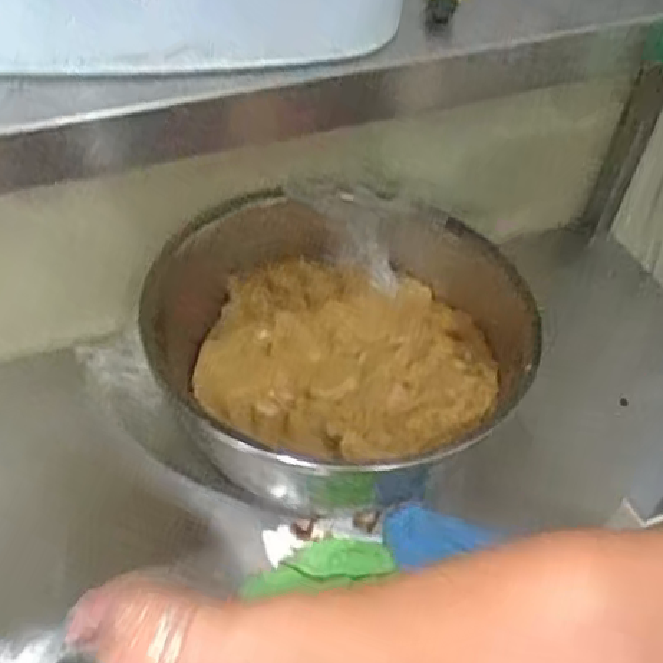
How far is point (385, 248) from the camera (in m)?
0.711
